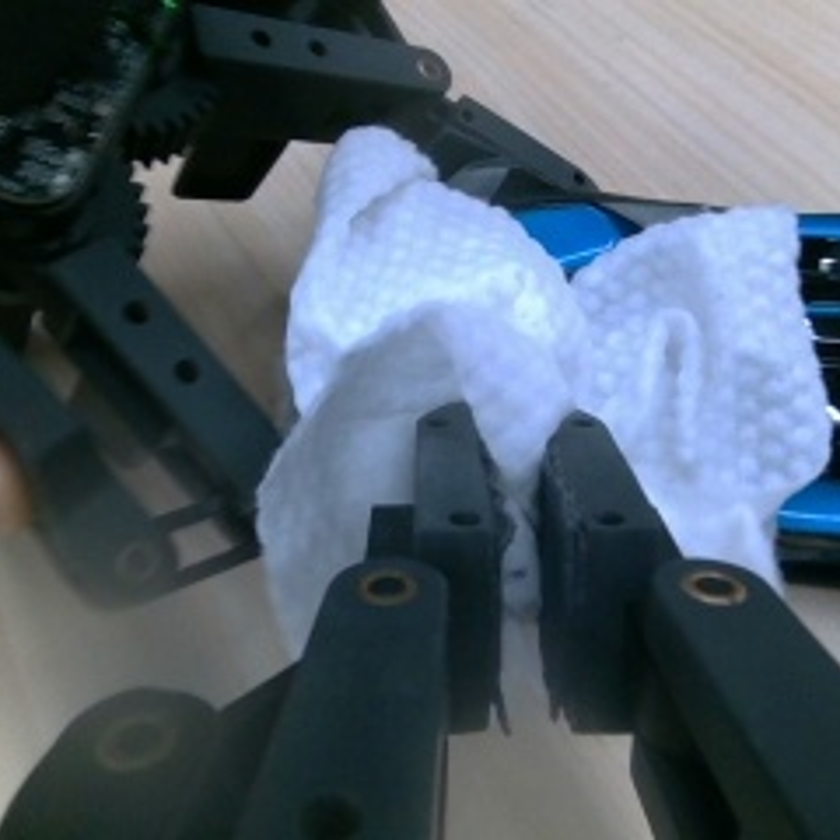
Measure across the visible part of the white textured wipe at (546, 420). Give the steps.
Actual size ≈ 6.4 cm
Endpoints: (292, 380), (821, 465)
Apparent size = √((821 − 292)² + (465 − 380)²) = 536 px
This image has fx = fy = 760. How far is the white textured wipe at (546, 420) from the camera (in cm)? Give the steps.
Distance = focal length × actual size ÷ apparent size = 760 × 6.4 ÷ 536 = 9.1 cm
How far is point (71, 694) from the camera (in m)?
0.146
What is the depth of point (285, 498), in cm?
9.3
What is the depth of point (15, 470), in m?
0.091
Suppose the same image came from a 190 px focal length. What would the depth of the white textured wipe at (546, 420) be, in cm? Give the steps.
Distance = focal length × actual size ÷ apparent size = 190 × 6.4 ÷ 536 = 2.3 cm
